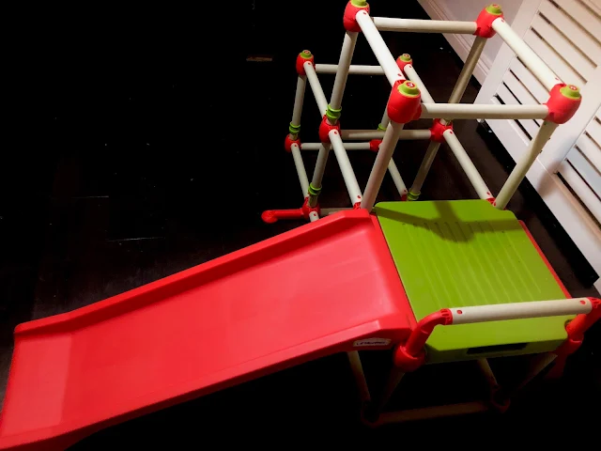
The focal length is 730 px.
From the camera, how far is the white plastic tube at pixel (519, 311) in metres? Round it.
Roughly 1.7 metres.
Need depth of the red plastic connector at pixel (419, 340) from the camera. (Unit: metres) Round it.
Roughly 1.8 metres.
From the camera's viewpoint, is pixel (549, 201) closer in than the green platform at pixel (471, 275)?
No.
Say the depth of the white vertical post at pixel (525, 163). (Unit: metres) Round it.
Roughly 2.0 metres.
